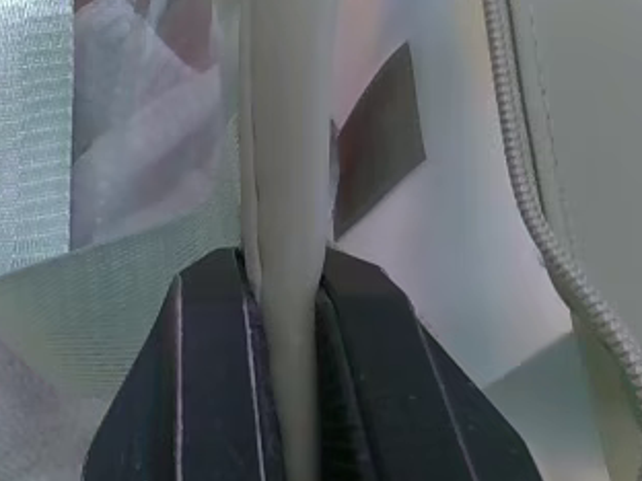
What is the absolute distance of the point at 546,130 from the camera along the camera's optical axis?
112 mm

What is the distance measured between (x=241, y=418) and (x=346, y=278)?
0.79 inches

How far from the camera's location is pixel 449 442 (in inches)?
2.60

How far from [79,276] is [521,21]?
0.073m

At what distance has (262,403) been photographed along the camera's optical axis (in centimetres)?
6.6

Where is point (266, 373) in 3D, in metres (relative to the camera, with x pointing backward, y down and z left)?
(-0.069, 0.011, 0.005)

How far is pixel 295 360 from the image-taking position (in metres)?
0.076

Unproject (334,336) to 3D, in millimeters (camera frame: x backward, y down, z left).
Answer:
(-73, 8, -1)

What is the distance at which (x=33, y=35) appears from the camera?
6.36 inches

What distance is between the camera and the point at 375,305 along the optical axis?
0.248 ft

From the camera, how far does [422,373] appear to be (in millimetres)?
71

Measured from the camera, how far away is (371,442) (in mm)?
65

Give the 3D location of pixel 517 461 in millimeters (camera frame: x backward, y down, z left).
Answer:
(-66, 17, -15)

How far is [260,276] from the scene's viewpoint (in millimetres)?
79
